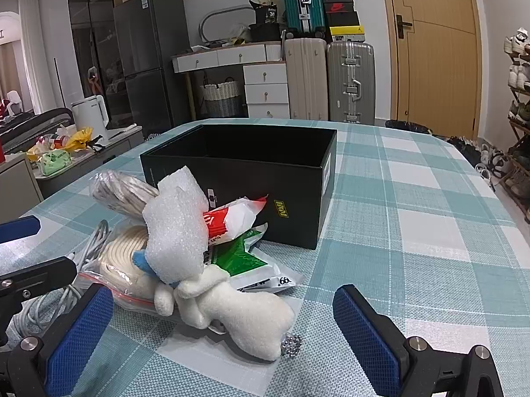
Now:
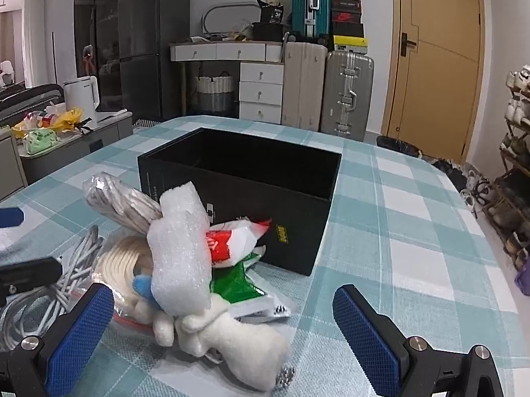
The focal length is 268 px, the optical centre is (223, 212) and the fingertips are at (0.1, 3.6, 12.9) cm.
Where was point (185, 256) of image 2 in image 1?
[176, 225]
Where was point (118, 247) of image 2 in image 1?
[124, 236]
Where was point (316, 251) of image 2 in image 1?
[321, 225]
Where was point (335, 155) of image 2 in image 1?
[330, 131]
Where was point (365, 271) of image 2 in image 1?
[373, 241]
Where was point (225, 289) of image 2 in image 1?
[226, 262]
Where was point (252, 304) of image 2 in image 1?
[254, 275]
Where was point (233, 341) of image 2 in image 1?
[233, 310]
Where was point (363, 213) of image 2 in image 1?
[369, 187]
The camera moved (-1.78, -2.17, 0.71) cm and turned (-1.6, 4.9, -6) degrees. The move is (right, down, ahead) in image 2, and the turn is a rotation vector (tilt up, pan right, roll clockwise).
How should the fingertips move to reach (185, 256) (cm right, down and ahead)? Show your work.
In image 1: (176, 225)
Lens distortion: small
With the camera's turn undone = (176, 225) rotated by (1.6, -4.9, 6) degrees = (151, 211)
Disparity in y = 211 − 256 = -45 px
Pixels from centre = 211 − 212 = -1 px
Depth = (focal length × move down − pixels from centre × move ahead) / disparity = (268 × (-2.17) − (-1) × 0.71) / (-45) = (-581.56 − (-0.71)) / (-45) = -580.85 / (-45) = 12.9 cm
Right of the camera = (x − centre x) × depth / focal length = (185 − 223) × 12.9 / 268 = -1.8 cm
Down from the camera = (y − centre y) × depth / focal length = (256 − 212) × 12.9 / 268 = 2.1 cm
Offset = (right, down, depth) − fingertips = (-1.8, 2.1, 12.9) − (0.1, 3.6, 12.9) = (-1.9, -1.5, 0.0) cm
Would the fingertips close on that exact spot? maybe
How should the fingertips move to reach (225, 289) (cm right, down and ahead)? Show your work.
In image 1: (226, 262)
Lens distortion: small
With the camera's turn undone = (226, 262) rotated by (1.6, -4.9, 6) degrees = (198, 253)
Disparity in y = 253 − 289 = -36 px
Pixels from centre = 253 − 212 = 41 px
Depth = (focal length × move down − pixels from centre × move ahead) / disparity = (268 × (-2.17) − 41 × 0.71) / (-36) = (-581.56 − 29.11) / (-36) = -610.67 / (-36) = 17.0 cm
Right of the camera = (x − centre x) × depth / focal length = (225 − 223) × 17.0 / 268 = 0.1 cm
Down from the camera = (y − centre y) × depth / focal length = (289 − 212) × 17.0 / 268 = 4.9 cm
Offset = (right, down, depth) − fingertips = (0.1, 4.9, 17.0) − (0.1, 3.6, 12.9) = (0.0, 1.3, 4.1) cm
Would the fingertips close on that exact spot? no
